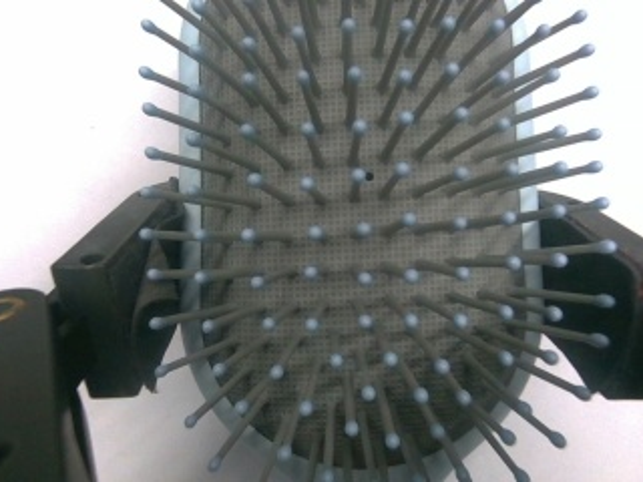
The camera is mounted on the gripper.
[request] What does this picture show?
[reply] A close-up of a grey paddle hairbrush with blue-tipped bristles between the black jaws of a gripper, against a plain white background.
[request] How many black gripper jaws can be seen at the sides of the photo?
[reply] There are two black gripper jaws, one on each side.
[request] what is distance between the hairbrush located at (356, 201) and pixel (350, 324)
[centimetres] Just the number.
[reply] 3.0
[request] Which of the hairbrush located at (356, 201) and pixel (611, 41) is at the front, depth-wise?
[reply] hairbrush located at (356, 201)
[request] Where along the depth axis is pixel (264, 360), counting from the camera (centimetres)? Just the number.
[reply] 10.6
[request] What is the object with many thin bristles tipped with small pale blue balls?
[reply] A hairbrush
